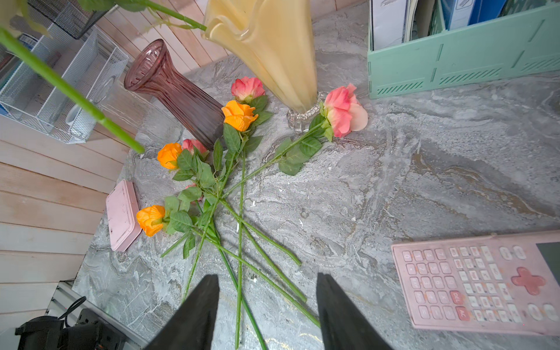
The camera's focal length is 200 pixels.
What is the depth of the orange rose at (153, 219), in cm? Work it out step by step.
Real span ≈ 5.7 cm
Opposite edges: (147, 207), (159, 230)
Apparent span = √((159 − 147)² + (230 − 207)²) = 26 px
Distance = focal length × real span / apparent span = 200 × 5.7 / 26 = 43.8 cm
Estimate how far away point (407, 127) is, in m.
0.30
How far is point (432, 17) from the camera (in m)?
0.26
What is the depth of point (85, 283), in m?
0.56
